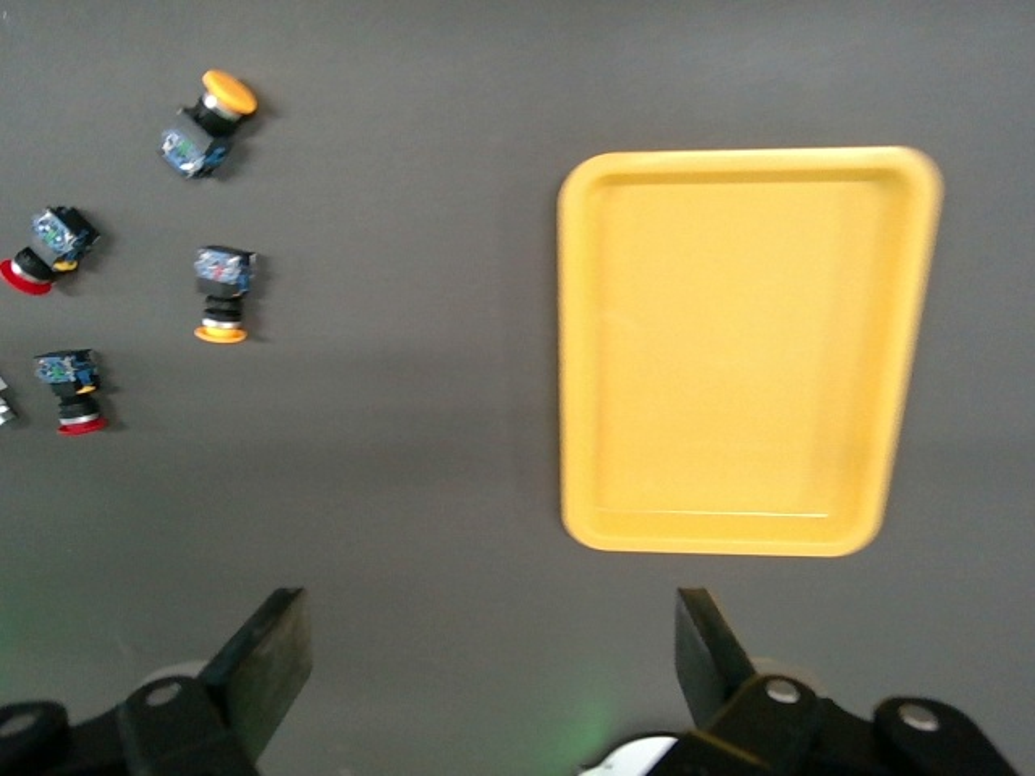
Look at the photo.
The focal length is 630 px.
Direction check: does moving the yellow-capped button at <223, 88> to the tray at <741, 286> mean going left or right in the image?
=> Right
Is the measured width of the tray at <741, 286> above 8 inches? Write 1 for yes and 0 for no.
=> 1
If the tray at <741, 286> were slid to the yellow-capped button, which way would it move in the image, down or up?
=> Up
